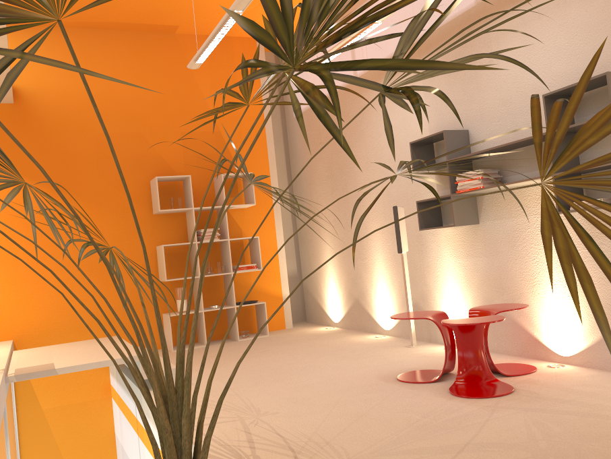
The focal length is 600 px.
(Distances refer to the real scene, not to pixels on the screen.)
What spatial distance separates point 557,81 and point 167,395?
3.48 meters

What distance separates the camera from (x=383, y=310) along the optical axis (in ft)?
21.0

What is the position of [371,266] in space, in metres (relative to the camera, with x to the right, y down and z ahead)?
(0.72, 0.40, 6.56)

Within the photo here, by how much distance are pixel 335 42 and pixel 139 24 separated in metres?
6.21

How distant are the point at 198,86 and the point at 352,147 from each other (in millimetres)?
2220

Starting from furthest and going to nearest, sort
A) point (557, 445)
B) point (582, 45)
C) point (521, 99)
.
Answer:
1. point (521, 99)
2. point (582, 45)
3. point (557, 445)

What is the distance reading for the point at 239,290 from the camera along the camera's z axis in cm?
752

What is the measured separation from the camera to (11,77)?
1232mm

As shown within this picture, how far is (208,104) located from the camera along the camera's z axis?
24.7ft

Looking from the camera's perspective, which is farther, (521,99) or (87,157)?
(87,157)

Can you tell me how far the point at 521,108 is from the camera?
14.6ft

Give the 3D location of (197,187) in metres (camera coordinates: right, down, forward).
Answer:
(-1.34, -0.53, 7.39)

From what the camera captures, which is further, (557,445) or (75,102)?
(75,102)

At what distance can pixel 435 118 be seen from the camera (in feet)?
17.6

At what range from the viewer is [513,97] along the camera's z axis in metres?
4.51

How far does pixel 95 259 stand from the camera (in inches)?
269

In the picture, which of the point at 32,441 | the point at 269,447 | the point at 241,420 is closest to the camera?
the point at 269,447

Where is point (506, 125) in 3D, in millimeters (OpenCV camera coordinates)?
(1535, -799, 4599)

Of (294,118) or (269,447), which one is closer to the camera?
(269,447)

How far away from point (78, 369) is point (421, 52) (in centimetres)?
398

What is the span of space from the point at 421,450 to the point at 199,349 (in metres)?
4.27

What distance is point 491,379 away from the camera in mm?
3933

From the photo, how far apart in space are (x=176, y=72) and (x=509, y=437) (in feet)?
19.6
